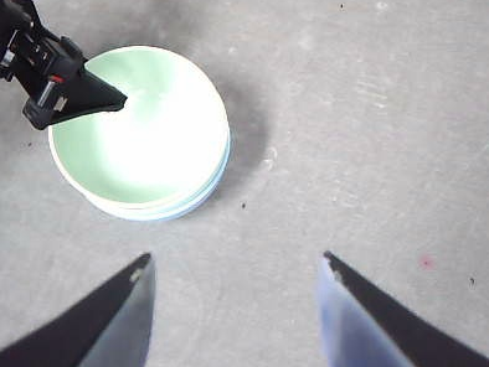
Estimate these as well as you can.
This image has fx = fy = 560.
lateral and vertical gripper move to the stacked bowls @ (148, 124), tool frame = Left: 80 mm; down: 79 mm
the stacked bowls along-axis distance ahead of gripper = 362 mm
